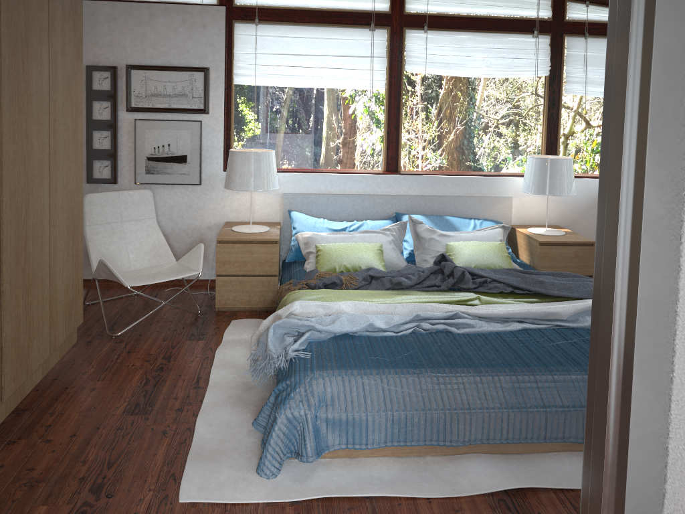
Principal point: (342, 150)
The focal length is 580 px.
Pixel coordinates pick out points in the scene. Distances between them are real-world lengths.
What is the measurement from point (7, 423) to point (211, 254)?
2.15 m

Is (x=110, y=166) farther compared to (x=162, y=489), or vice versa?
(x=110, y=166)

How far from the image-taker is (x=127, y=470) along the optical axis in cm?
224

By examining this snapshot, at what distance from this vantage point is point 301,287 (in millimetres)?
3556

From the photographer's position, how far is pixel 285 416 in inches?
90.0

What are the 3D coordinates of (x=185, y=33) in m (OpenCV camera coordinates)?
(-1.21, -0.90, 4.49)

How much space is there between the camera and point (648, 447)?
666 mm

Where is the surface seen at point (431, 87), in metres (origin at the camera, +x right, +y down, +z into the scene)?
(0.73, -0.53, 4.83)

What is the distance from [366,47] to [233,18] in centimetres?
109

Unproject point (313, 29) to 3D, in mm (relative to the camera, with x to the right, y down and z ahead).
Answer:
(-234, -974, 4691)

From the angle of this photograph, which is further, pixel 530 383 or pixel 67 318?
pixel 67 318

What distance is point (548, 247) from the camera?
13.8ft

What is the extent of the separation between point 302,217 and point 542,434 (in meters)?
2.43

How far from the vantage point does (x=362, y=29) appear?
4728mm

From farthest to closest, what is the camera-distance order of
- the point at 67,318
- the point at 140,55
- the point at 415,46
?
the point at 415,46 → the point at 140,55 → the point at 67,318

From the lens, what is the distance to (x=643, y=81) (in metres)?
0.65

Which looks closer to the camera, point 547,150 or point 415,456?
point 415,456

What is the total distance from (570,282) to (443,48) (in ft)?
7.20

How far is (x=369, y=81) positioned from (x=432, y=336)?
2377 millimetres

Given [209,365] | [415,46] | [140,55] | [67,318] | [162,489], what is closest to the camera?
[162,489]

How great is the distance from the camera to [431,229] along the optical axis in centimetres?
422

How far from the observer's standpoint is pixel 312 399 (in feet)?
7.65

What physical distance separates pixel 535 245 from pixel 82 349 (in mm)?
3077
